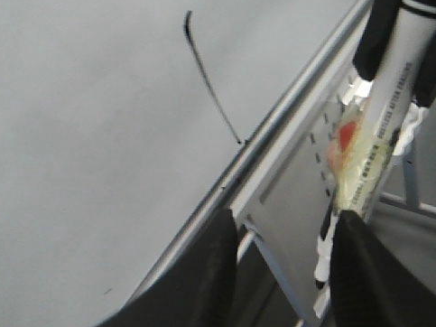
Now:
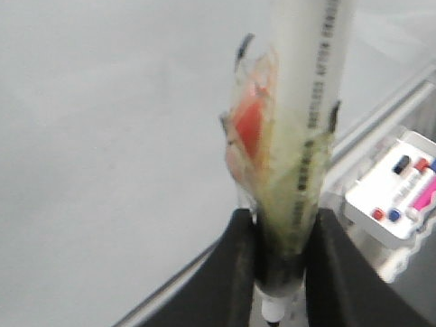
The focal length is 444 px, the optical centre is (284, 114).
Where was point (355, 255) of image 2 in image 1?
on the gripper
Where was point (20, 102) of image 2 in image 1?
[35, 119]
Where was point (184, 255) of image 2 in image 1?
[207, 185]
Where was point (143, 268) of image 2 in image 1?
[177, 202]
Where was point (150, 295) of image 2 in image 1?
[193, 220]
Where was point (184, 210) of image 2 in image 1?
[191, 154]
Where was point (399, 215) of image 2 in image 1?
hidden
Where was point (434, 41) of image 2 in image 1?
out of view
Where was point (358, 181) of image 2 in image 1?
[352, 84]
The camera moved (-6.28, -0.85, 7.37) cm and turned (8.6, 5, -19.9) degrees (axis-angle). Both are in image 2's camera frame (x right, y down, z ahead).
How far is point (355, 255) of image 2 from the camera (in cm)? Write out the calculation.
Match in image 1: it moves with the camera, so can't triangulate
Depth ≈ 9.2 cm
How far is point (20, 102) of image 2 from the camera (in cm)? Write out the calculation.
Match in image 1: (35, 119)
Lens distortion: small
Without the rotation = (35, 119) rotated by (-8.6, -5, 19.9) degrees = (-15, 90)
Disparity in x = -15 - 20 = -35 px
Pixels from centre = -15 - 284 = -299 px
Depth = (focal length * move right - pixels from centre * move ahead) / disparity = (444 * (-6.28) - (-299) * 7.37) / (-35) = (-2788.32 - (-2203.63)) / (-35) = -584.69 / (-35) = 16.7 cm
